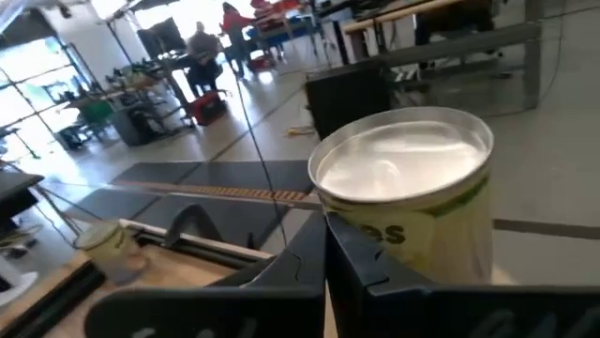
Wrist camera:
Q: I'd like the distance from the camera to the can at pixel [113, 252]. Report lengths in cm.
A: 48.7
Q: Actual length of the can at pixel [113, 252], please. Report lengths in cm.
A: 11.1
